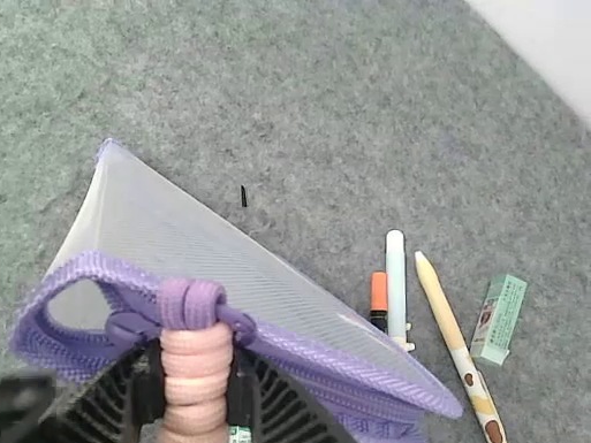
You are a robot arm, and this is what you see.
est. length of the green eraser (millimeters) = 60
lens-to-white pen at [395, 282] distance (millimeters) = 336
distance the orange pen at [378, 297] to the green eraser at [499, 319] (millimeters) = 79
